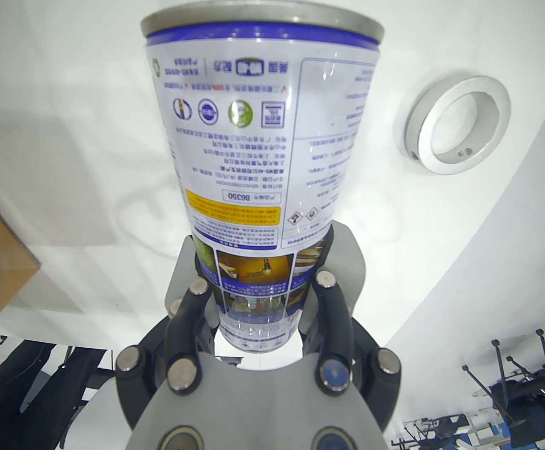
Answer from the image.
Q1. which one is more distant the spot at pixel (291, 185) or the spot at pixel (176, 222)
Tell me briefly.
A1. the spot at pixel (176, 222)

Q2. Give the depth of the spot at pixel (131, 16) relative to the camera. [inches] Tell me briefly.
A2. Around 3.5 in.

Q3. Identify the one closer to the camera: the spray can at pixel (259, 128) or the spot at pixel (98, 321). Tell me briefly.
A3. That's the spray can at pixel (259, 128).

Q4. distance from camera to the spot at pixel (430, 190)? [inches] Tell me briefly.
A4. 5.4 in, roughly.

Q5. How far away from the viewer does the spot at pixel (361, 140) sit? [inches] Tell me briefly.
A5. It's 4.8 in away.

Q6. Taking 20 in as the threshold, is the spot at pixel (171, 250) beyond it from the camera? Return a boolean.
A6. False

Q7. Please compute the straight-line distance between the spray can at pixel (259, 128) and the spot at pixel (361, 140). [inches] Tell me briefly.
A7. Just about 3.9 in.

